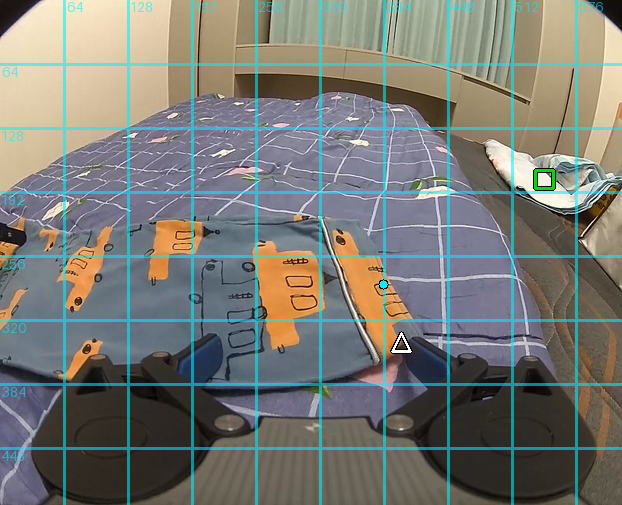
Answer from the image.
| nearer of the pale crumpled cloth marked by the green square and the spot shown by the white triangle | the spot shown by the white triangle |
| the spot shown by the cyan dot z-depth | 18.9 centimeters |
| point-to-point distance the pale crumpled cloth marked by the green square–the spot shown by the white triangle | 84.0 centimeters |
